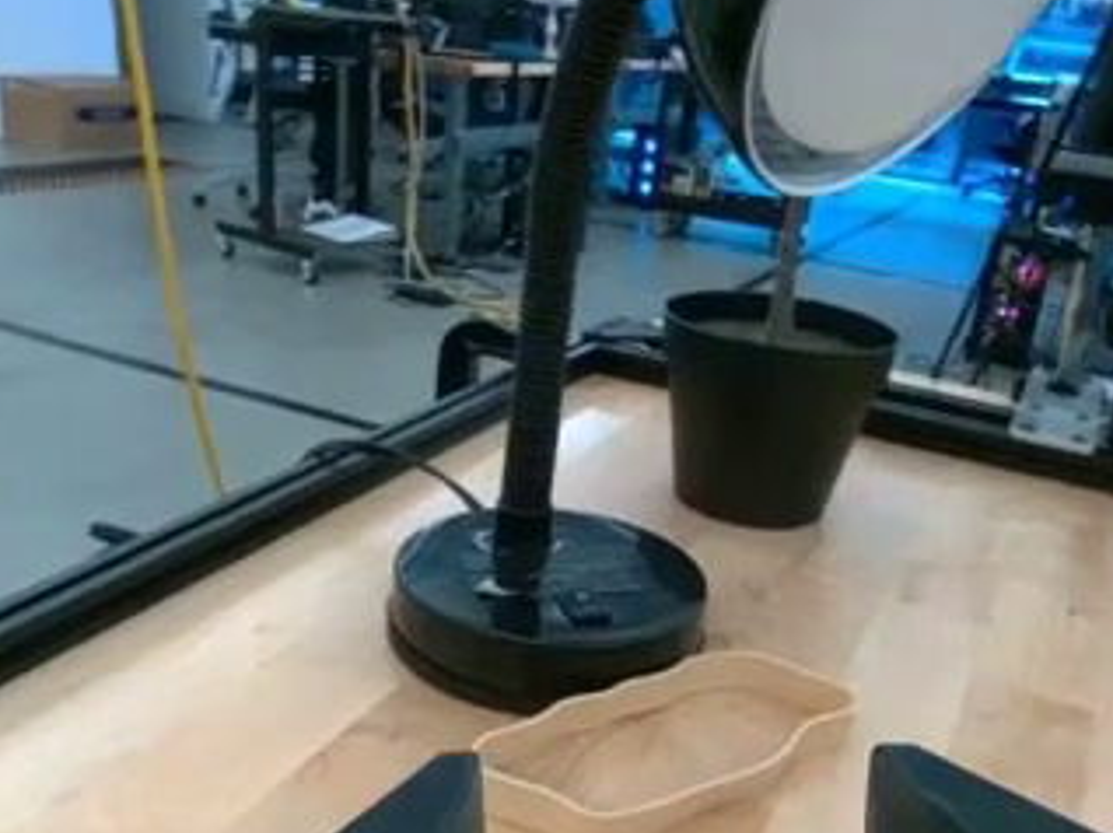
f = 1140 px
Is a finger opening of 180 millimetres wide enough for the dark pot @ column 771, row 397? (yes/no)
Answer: Yes
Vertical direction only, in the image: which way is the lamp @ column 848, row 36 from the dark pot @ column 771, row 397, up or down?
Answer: up
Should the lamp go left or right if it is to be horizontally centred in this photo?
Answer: left
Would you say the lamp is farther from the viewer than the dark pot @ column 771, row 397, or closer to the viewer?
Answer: closer
